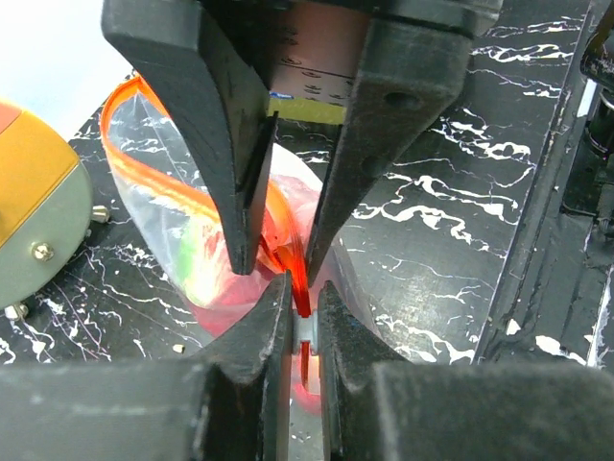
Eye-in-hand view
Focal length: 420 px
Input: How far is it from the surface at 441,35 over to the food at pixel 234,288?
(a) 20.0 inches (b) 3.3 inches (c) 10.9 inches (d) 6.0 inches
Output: (d)
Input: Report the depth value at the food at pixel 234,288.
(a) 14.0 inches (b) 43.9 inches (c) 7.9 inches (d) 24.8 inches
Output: (c)
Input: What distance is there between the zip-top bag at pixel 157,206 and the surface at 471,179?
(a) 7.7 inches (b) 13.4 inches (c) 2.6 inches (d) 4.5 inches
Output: (b)
